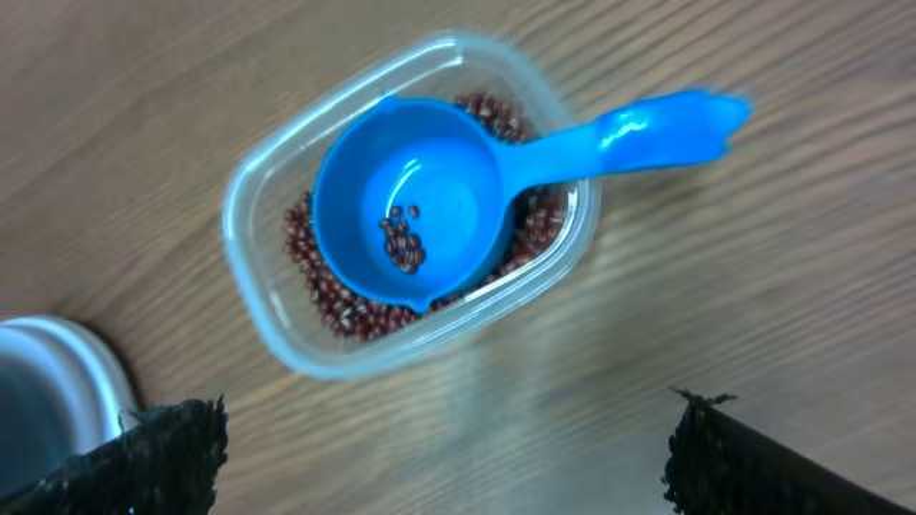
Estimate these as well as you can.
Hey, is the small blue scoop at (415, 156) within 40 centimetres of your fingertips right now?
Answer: Yes
